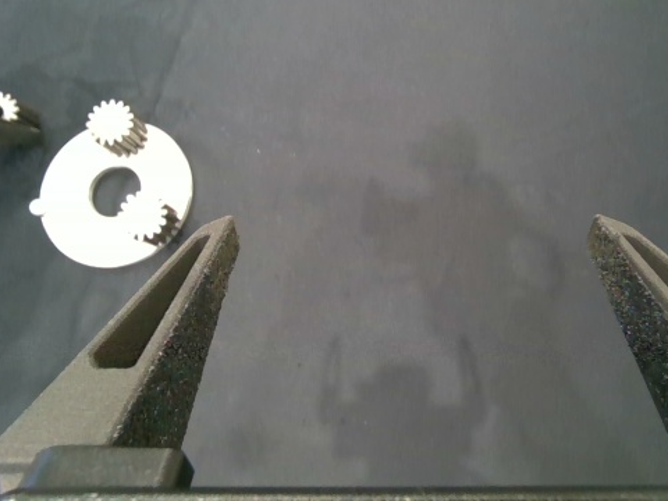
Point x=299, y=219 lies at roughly 0.406 m from the camera.
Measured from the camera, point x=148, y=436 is 0.078 m away.
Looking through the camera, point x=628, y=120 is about 0.388 m away.
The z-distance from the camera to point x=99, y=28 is 0.474 m.
